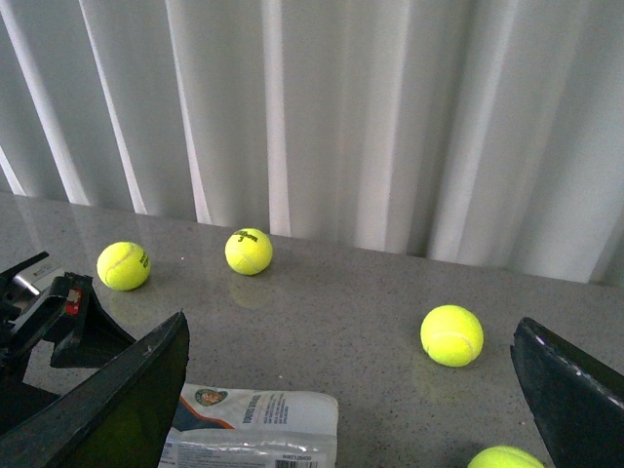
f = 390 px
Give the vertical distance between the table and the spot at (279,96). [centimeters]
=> 24.5
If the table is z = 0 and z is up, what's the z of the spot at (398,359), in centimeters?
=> 0.0
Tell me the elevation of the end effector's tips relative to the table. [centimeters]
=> 28.1
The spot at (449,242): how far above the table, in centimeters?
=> 3.7
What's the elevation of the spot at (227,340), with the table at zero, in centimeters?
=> 0.0
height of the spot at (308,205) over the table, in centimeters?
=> 6.2
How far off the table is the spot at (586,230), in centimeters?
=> 8.9
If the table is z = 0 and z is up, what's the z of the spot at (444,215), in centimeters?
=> 8.0
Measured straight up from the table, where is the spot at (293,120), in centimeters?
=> 21.0
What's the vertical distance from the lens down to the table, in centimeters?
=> 35.1
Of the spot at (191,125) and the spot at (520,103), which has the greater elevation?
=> spot at (520,103)
